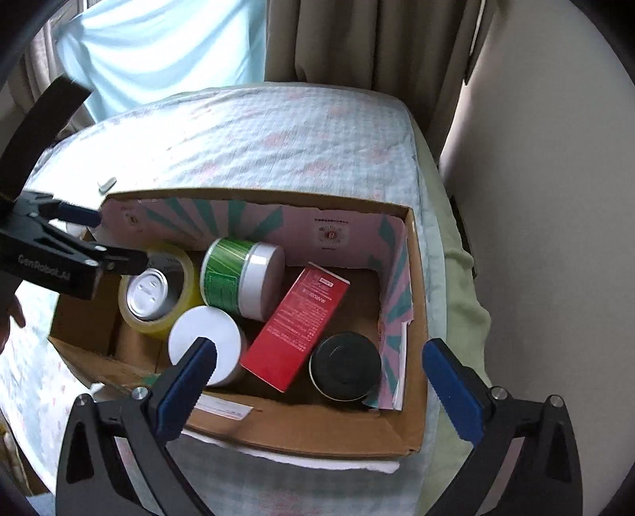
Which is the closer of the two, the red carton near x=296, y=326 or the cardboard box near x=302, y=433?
The cardboard box.

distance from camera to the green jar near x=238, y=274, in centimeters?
18.3 cm.

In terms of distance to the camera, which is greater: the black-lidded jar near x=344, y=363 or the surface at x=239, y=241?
The surface at x=239, y=241.

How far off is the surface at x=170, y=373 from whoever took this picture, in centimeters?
7.5 cm.

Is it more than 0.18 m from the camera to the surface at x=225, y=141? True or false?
True.

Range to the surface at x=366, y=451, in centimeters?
9.7 cm.

